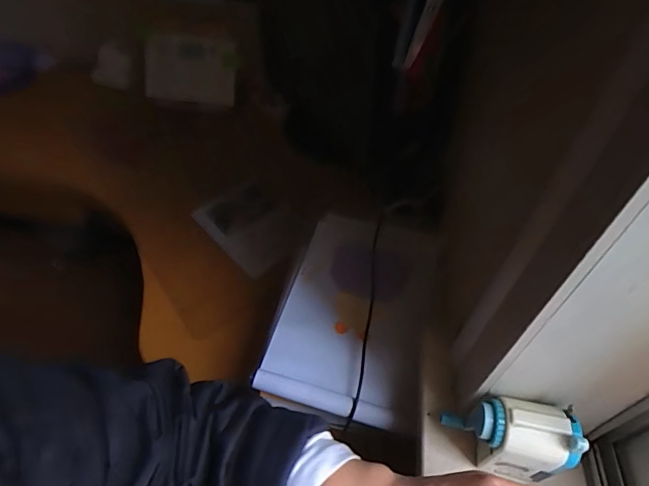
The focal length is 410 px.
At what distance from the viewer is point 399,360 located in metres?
0.468

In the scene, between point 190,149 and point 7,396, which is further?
point 190,149

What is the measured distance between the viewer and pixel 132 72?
1022 millimetres

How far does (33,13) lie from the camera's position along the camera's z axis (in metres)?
0.989

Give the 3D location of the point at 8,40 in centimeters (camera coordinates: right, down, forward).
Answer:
(-75.4, -48.4, 98.0)

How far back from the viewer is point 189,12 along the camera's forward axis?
960 millimetres

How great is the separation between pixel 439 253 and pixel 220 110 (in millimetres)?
692

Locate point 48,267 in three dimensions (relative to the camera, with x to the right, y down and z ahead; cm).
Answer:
(-105.9, 9.5, 157.6)

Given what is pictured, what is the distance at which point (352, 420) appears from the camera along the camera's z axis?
429 mm

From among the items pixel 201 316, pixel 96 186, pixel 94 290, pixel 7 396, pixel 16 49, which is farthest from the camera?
pixel 94 290

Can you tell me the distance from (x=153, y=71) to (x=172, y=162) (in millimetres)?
209

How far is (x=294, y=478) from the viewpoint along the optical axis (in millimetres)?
285

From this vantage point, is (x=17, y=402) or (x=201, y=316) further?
(x=201, y=316)

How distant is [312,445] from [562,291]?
0.667ft

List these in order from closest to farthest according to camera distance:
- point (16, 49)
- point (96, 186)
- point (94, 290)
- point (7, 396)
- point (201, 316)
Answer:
point (7, 396), point (201, 316), point (96, 186), point (16, 49), point (94, 290)

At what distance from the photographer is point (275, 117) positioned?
3.375ft

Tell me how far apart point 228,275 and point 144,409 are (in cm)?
42.2

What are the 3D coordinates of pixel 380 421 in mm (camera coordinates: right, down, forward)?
(59, 187, 429)

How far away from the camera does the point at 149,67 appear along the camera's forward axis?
942 mm

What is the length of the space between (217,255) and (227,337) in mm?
175

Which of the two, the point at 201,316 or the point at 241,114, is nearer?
the point at 201,316

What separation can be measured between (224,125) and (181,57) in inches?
7.02

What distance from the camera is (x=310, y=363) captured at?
463mm
